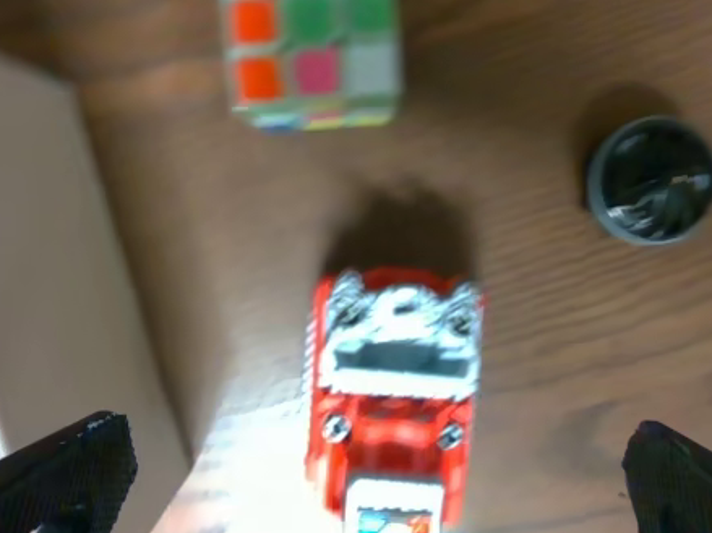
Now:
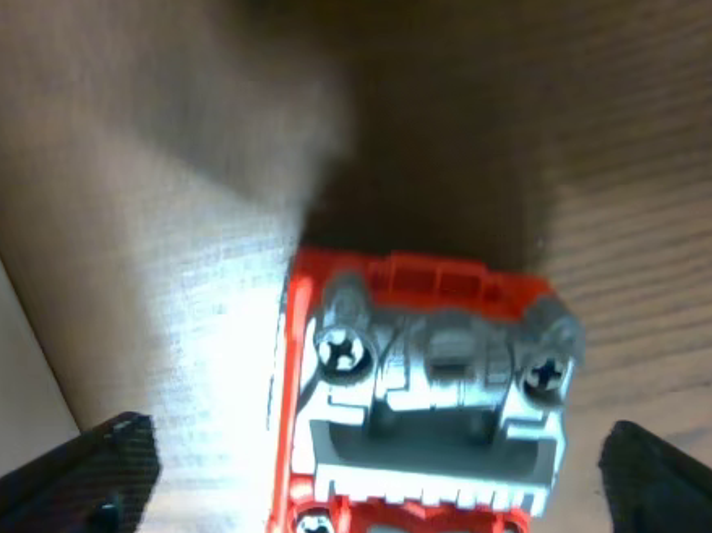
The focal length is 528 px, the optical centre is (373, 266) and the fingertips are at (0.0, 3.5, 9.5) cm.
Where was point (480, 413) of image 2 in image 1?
[426, 348]
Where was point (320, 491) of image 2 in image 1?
[336, 400]
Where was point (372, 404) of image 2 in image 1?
[361, 343]
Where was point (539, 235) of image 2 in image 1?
[471, 265]
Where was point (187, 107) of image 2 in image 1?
[252, 200]
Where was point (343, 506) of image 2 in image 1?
[350, 405]
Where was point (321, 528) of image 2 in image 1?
[337, 426]
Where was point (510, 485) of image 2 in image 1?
[441, 384]
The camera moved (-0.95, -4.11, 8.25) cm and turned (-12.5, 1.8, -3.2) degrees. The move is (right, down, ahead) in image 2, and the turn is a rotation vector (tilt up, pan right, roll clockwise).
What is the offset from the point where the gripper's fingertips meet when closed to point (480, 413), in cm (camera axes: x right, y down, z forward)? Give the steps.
Same point in image 1: (426, 348)
Lens distortion: small
Corrected for the turn = (426, 348) rotated by (12.5, -1.8, 3.2) degrees = (407, 234)
Disparity in y = 234 - 413 = -179 px
Pixels from centre = 234 - 266 = -32 px
Depth = (focal length · move down - pixels from centre · move ahead) / disparity = (528 · (-4.11) - (-32) · 8.25) / (-179) = (-2170.08 - (-264)) / (-179) = -1906.08 / (-179) = 10.6 cm
Right of the camera = (x - centre x) · depth / focal length = (480 - 373) · 10.6 / 528 = 2.1 cm
Down from the camera = (y - centre y) · depth / focal length = (413 - 266) · 10.6 / 528 = 3.0 cm
Offset = (right, down, depth) - fingertips = (2.1, 3.0, 10.6) - (0.0, 3.5, 9.5) = (2.1, -0.5, 1.1) cm
Between the fingers? maybe
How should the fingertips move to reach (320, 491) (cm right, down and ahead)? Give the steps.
Same point in image 1: (336, 400)
Lens distortion: small
Corrected for the turn = (336, 400) rotated by (12.5, -1.8, 3.2) degrees = (317, 280)
Disparity in y = 280 - 491 = -211 px
Pixels from centre = 280 - 266 = 14 px
Depth = (focal length · move down - pixels from centre · move ahead) / disparity = (528 · (-4.11) - 14 · 8.25) / (-211) = (-2170.08 - 115.5) / (-211) = -2285.58 / (-211) = 10.8 cm
Right of the camera = (x - centre x) · depth / focal length = (320 - 373) · 10.8 / 528 = -1.1 cm
Down from the camera = (y - centre y) · depth / focal length = (491 - 266) · 10.8 / 528 = 4.6 cm
Offset = (right, down, depth) - fingertips = (-1.1, 4.6, 10.8) - (0.0, 3.5, 9.5) = (-1.1, 1.1, 1.3) cm
Between the fingers? maybe
